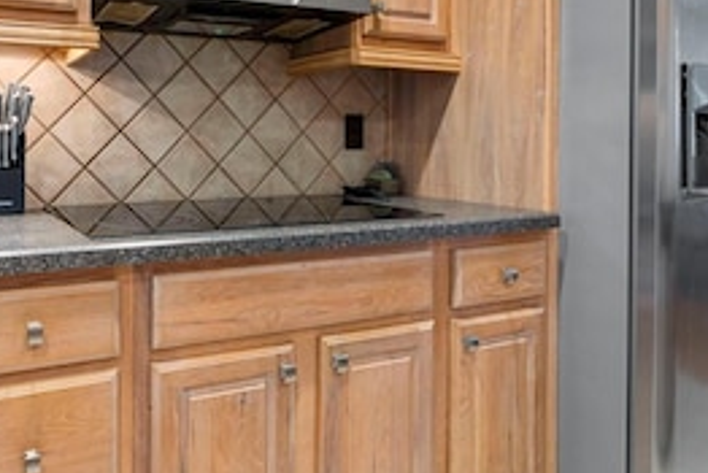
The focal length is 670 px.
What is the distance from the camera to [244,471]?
4.90 feet

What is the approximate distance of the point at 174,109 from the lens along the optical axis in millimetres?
1937

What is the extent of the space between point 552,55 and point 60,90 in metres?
1.36

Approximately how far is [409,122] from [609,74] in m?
0.69

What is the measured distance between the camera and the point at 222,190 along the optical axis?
2.08 metres

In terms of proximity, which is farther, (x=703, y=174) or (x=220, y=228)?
(x=703, y=174)

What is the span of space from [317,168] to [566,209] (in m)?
0.75

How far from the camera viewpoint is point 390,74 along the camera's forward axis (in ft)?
8.10

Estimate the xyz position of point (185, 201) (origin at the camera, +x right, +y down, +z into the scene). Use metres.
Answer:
(-0.52, -0.11, 1.99)

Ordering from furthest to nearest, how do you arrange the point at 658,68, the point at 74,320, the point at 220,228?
the point at 658,68 → the point at 220,228 → the point at 74,320

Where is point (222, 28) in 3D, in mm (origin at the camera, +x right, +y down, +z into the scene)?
(-391, -621, 1905)

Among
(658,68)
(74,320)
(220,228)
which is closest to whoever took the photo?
(74,320)

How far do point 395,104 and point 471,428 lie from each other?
1117 millimetres

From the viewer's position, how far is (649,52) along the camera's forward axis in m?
1.83

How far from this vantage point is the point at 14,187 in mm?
1528

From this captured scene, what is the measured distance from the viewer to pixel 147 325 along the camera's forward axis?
1307 millimetres

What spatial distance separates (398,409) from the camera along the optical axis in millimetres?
1763

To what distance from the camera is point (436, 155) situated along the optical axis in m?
2.32

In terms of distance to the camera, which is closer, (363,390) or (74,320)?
(74,320)

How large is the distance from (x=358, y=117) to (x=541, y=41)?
0.65m

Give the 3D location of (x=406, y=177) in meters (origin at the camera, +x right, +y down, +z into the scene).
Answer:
(0.15, -0.22, 2.43)

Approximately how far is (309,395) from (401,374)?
27 cm

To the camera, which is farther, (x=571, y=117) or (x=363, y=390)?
(x=571, y=117)
